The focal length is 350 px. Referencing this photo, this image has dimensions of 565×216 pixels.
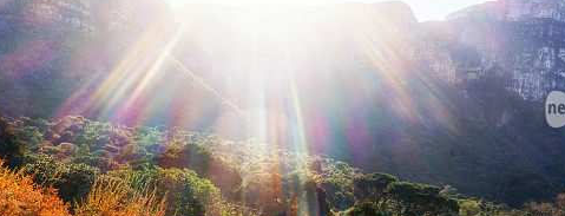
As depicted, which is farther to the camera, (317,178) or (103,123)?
(103,123)

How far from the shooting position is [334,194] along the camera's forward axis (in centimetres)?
4455

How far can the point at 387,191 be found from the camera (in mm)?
41532

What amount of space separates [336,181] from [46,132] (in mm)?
37658

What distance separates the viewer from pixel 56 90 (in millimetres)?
62508

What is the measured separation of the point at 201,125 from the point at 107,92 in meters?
17.1

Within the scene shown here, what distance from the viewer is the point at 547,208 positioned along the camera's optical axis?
41.5 m

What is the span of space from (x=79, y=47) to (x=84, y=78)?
25.9ft

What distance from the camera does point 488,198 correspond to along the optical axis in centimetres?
6183

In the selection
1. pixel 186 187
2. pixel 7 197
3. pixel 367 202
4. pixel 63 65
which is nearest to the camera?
pixel 7 197

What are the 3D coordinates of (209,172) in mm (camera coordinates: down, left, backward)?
(6272, 6652, -35110)

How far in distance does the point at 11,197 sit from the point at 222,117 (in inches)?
2664

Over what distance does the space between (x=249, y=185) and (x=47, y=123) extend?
109ft

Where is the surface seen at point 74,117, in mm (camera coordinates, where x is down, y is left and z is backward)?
(1403, 29659, -56629)

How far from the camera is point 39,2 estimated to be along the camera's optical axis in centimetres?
7137

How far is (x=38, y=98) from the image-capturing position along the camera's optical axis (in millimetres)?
58784

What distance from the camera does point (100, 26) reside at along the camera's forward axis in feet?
267

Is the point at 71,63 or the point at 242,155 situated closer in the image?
the point at 242,155

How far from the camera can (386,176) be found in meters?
44.9

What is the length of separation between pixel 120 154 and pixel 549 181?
82.2 meters

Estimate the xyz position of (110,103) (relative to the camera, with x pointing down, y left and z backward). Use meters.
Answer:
(-0.82, 29.59, -67.35)

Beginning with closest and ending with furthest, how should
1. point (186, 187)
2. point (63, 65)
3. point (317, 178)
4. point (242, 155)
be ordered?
1. point (186, 187)
2. point (317, 178)
3. point (242, 155)
4. point (63, 65)

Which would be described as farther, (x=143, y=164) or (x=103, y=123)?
(x=103, y=123)
